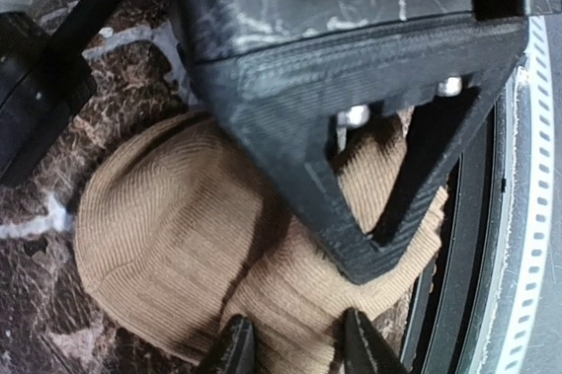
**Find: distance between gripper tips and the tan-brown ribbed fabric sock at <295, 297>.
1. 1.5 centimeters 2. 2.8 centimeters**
1

